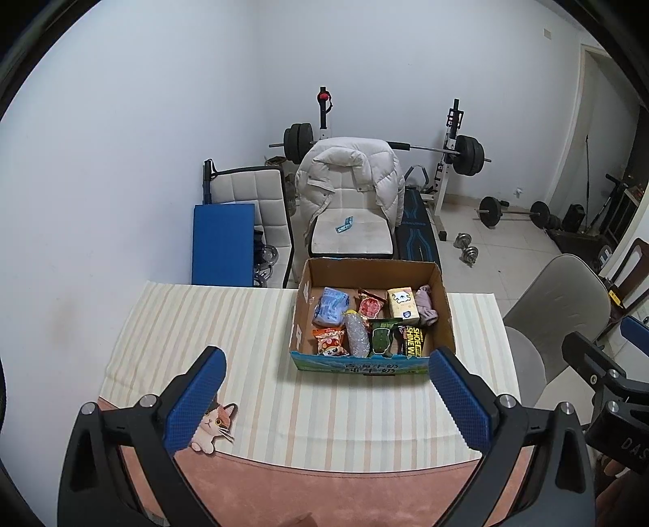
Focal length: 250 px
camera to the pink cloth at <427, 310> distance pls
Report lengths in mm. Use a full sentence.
From the viewpoint of this photo, the pink cloth at <427, 310> is 547 mm away.
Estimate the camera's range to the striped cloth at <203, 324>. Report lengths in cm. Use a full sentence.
The range from the camera to the striped cloth at <203, 324> is 61.8 cm.
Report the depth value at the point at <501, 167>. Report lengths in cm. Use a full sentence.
The point at <501, 167> has a depth from the camera of 175.0 cm.
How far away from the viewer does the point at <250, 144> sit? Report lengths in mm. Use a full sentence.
The camera is separated from the point at <250, 144> by 1443 mm.
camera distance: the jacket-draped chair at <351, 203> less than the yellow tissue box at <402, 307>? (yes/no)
no
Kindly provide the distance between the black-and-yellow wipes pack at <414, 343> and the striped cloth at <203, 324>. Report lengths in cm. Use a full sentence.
Going straight from the black-and-yellow wipes pack at <414, 343> to the striped cloth at <203, 324> covers 54.1 cm.
